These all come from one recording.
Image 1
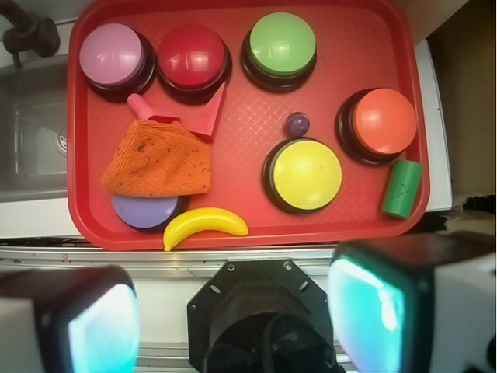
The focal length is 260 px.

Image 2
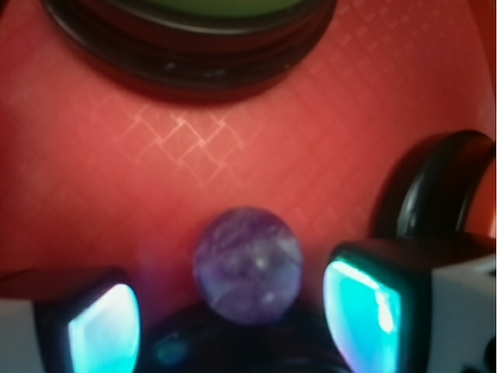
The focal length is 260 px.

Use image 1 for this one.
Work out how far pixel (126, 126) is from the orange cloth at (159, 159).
10.2 cm.
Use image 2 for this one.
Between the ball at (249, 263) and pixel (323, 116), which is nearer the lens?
The ball at (249, 263).
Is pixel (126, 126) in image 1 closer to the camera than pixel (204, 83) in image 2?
No.
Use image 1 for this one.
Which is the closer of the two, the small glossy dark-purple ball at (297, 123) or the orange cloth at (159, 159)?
The orange cloth.
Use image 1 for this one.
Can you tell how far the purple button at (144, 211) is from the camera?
26.0 cm.
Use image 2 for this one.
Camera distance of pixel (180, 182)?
7.0 cm.
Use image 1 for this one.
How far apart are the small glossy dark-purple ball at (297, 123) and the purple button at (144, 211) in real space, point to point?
18.2 cm.
